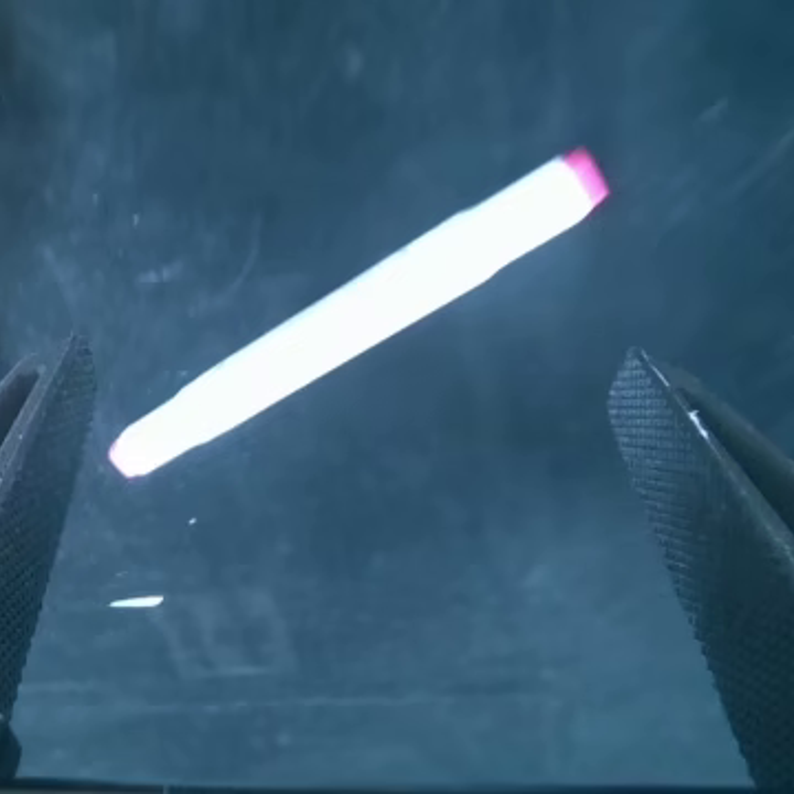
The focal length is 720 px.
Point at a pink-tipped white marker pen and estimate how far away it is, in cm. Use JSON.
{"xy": [492, 232], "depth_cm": 17.3}
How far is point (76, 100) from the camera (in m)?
0.171
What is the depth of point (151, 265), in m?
0.193
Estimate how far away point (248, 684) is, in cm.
29.2
